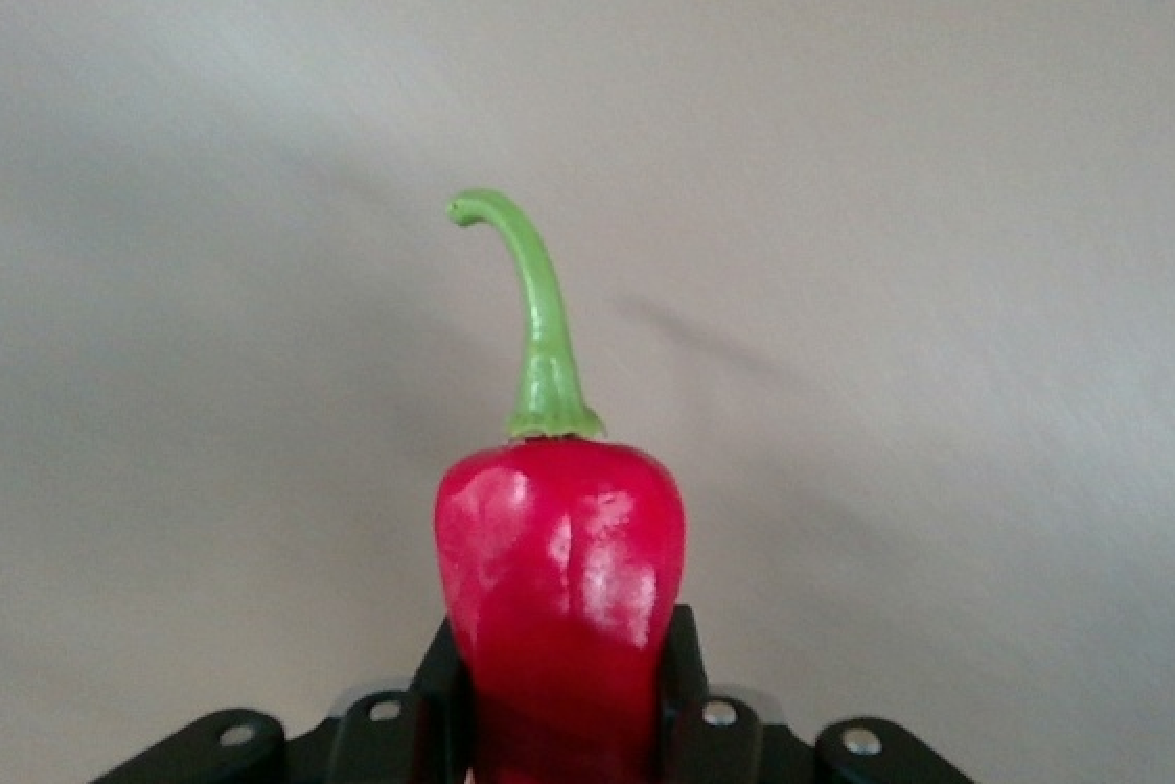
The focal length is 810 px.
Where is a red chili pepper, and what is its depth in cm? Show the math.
Pixel: (561, 586)
Endpoints: (435, 528), (686, 528)
Size in the image = 686 - 435 = 251 px
True size ≈ 3.9 cm
Distance from the camera = focal length * true size / size in the image = 810 * 3.9 / 251 = 12.6 cm
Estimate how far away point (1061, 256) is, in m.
0.237
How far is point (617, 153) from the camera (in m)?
0.241
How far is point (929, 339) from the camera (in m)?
0.241
